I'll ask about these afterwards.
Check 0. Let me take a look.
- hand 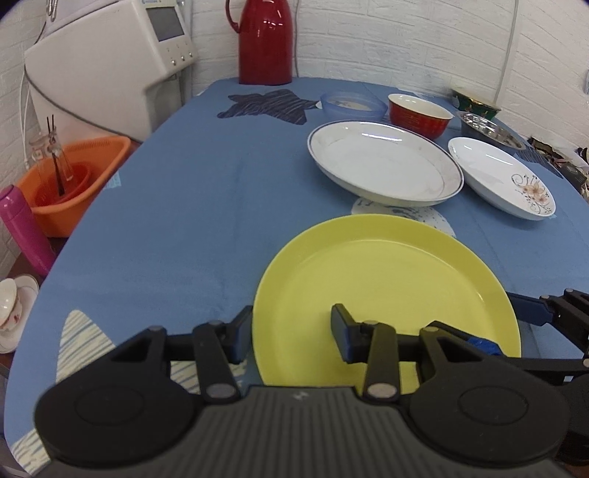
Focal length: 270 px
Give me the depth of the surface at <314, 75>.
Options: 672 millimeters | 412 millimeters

672 millimeters

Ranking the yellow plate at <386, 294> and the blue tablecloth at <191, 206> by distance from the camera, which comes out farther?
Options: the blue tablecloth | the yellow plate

the blue tablecloth

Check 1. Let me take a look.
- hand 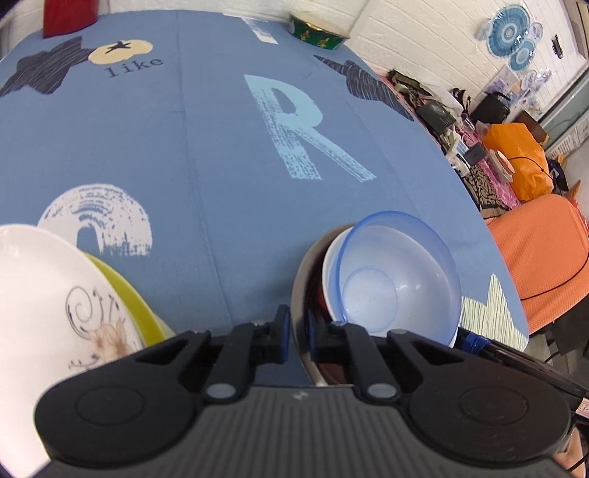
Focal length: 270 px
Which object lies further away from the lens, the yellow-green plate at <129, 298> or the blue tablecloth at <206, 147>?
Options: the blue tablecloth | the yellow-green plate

the blue tablecloth

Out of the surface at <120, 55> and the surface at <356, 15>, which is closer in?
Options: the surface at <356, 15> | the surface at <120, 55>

the surface at <120, 55>

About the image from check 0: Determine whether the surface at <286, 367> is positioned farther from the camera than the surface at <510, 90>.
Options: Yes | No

No

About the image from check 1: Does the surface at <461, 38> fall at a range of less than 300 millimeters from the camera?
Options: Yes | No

No

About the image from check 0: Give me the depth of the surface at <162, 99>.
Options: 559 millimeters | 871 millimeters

559 millimeters

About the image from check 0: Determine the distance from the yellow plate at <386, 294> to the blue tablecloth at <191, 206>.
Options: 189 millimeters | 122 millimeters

189 millimeters

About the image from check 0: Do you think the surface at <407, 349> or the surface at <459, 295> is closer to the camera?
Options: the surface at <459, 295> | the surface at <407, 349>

the surface at <407, 349>

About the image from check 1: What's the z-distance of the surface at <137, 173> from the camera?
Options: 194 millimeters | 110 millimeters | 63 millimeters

194 millimeters

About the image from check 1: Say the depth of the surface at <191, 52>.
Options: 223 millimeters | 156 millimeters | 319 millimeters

319 millimeters

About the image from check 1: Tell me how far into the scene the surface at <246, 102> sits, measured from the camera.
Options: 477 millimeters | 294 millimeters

294 millimeters

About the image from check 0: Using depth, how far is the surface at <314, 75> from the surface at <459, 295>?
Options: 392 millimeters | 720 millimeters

720 millimeters

